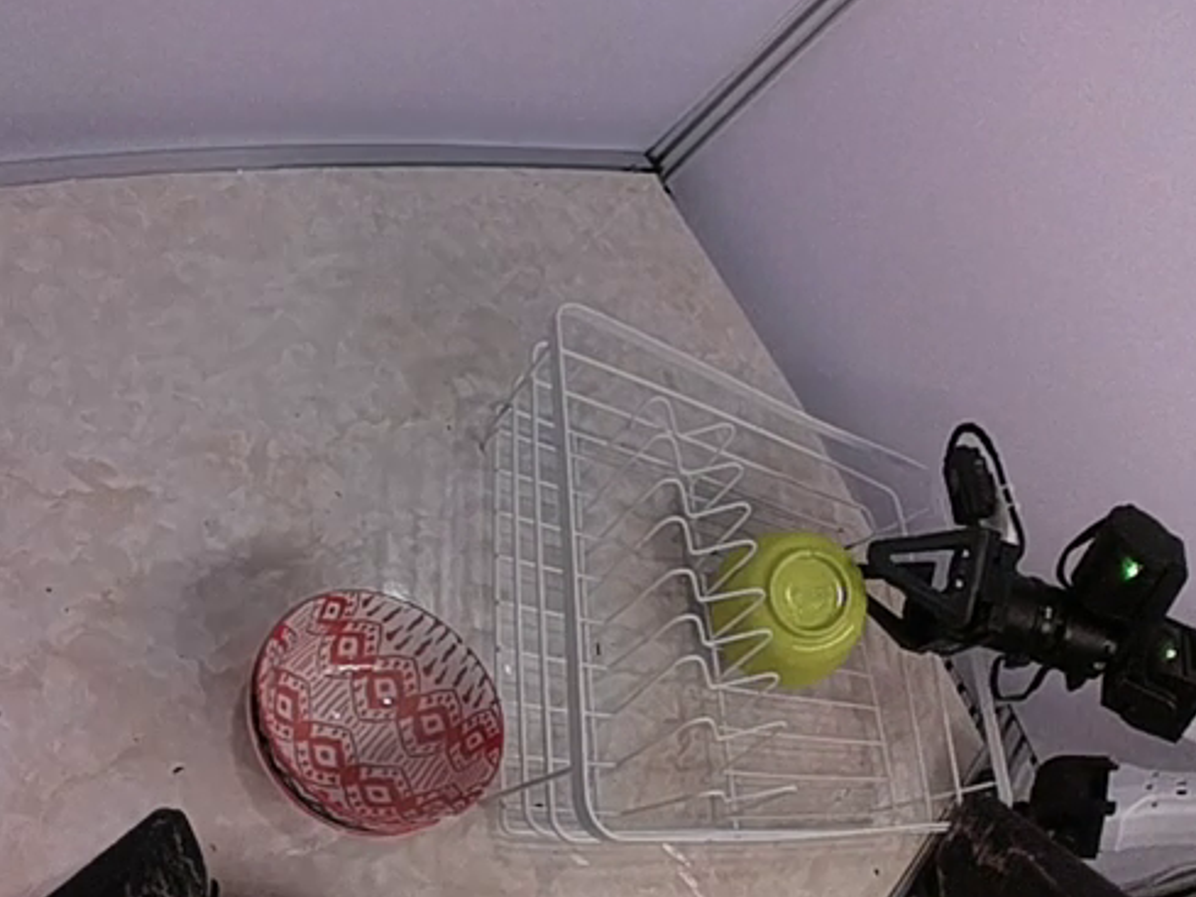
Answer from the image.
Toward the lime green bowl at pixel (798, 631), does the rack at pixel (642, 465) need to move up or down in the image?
Down.
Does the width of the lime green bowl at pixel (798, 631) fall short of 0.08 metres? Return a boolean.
False
